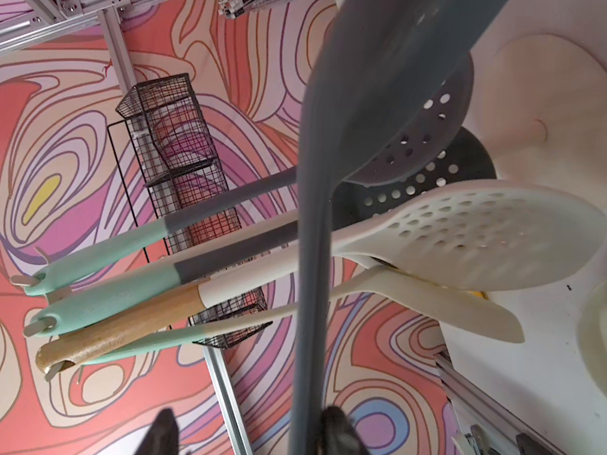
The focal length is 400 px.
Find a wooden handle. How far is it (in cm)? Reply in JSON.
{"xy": [88, 342], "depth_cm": 27.4}
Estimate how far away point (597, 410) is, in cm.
36.6
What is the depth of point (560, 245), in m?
0.228
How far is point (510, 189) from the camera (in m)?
0.203
